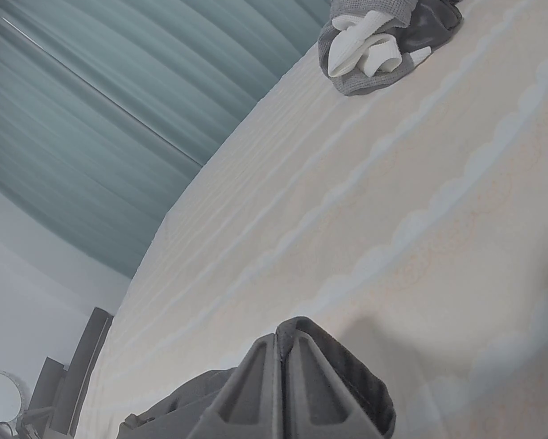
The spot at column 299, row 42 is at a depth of 1.155 m.
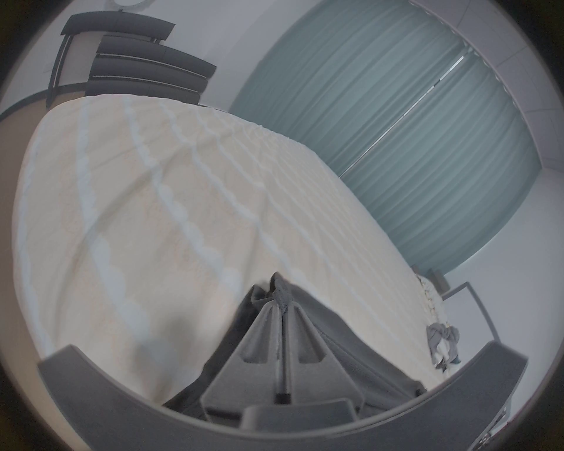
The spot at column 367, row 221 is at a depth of 0.796 m.
